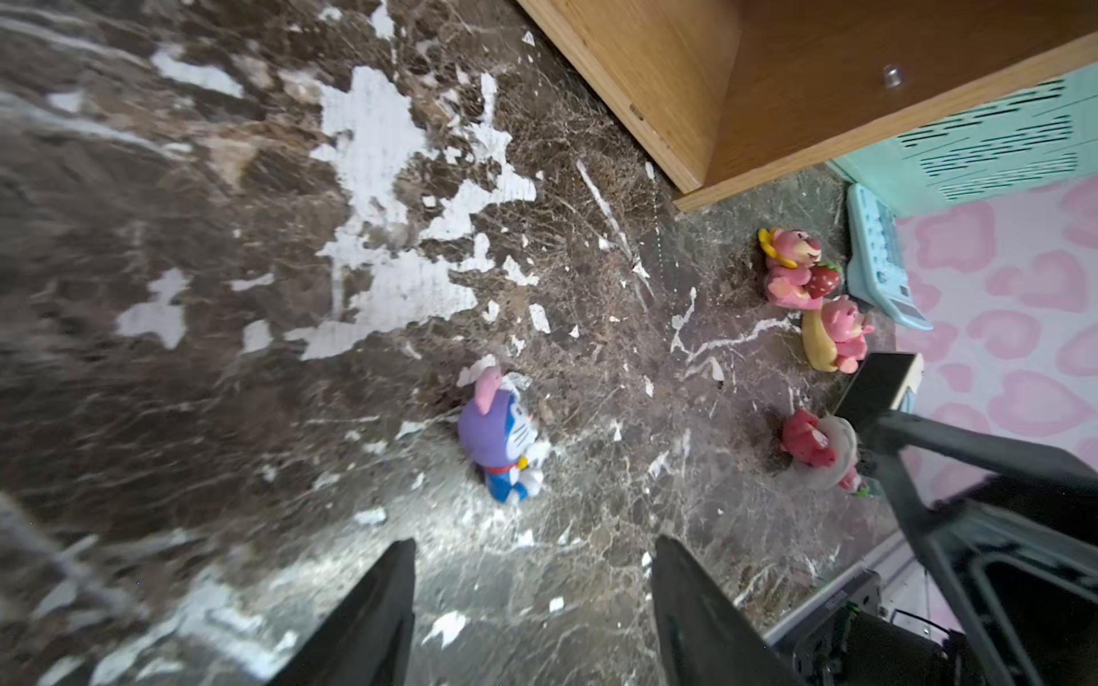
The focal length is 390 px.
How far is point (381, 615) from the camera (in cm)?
7.0
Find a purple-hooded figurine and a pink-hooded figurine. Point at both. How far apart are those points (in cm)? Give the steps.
Purple-hooded figurine: pixel (497, 432), depth: about 14.0 cm
Pink-hooded figurine: pixel (791, 248), depth: about 28.5 cm
Offset across the image: about 22.4 cm
Depth offset = 28.5 - 14.0 = 14.5 cm
Total distance = sqrt(offset across the image^2 + depth offset^2) = sqrt(22.4^2 + 14.5^2) = 26.7 cm
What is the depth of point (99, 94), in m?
0.107
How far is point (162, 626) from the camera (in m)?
0.110
